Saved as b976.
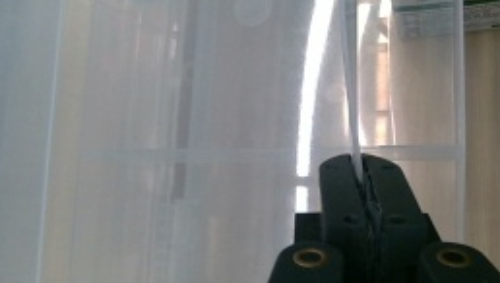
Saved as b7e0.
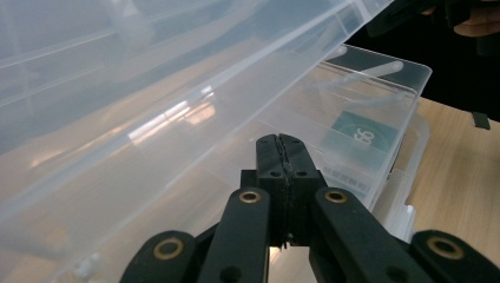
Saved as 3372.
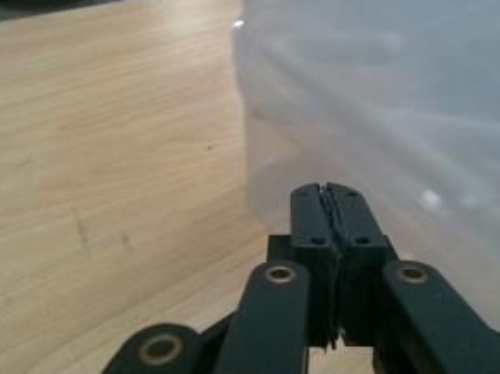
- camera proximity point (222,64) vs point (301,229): point (301,229)
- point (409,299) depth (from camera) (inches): 2.5
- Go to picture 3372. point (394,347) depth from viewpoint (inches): 2.6
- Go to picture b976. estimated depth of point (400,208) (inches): 3.2
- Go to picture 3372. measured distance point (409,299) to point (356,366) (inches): 5.5
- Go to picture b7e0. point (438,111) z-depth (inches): 17.6
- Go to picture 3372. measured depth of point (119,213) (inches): 9.5
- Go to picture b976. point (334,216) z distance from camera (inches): 3.3
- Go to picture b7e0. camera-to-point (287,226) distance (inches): 3.3
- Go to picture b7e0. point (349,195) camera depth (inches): 2.9
